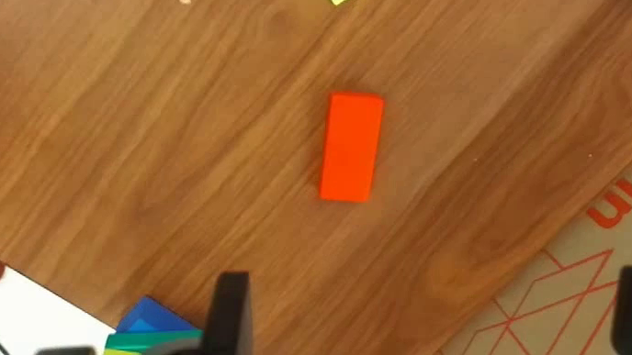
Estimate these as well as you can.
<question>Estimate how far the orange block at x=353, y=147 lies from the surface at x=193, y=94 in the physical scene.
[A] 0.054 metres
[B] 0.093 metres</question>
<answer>B</answer>
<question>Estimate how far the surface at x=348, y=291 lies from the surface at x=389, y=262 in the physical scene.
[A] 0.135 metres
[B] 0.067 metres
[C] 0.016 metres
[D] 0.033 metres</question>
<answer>D</answer>
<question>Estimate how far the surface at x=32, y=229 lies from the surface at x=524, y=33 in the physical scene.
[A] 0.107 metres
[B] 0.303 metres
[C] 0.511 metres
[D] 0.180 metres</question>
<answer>B</answer>
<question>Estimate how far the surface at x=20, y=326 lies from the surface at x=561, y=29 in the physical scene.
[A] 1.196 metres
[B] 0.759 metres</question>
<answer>A</answer>
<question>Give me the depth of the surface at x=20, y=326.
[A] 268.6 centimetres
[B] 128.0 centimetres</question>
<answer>B</answer>
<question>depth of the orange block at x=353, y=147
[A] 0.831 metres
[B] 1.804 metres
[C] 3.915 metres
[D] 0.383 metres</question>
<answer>D</answer>
